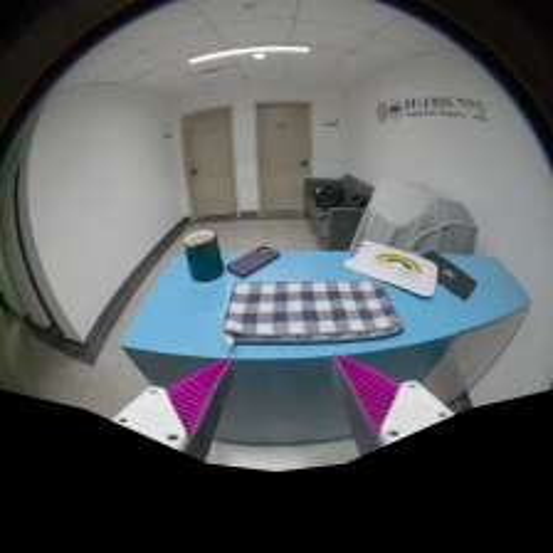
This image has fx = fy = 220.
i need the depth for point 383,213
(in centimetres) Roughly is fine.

106 centimetres

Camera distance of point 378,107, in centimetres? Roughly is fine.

184 centimetres

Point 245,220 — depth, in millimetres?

3730 millimetres

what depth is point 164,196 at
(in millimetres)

3000 millimetres

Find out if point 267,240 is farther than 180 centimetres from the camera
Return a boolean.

true

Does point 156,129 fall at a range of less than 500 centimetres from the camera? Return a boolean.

true

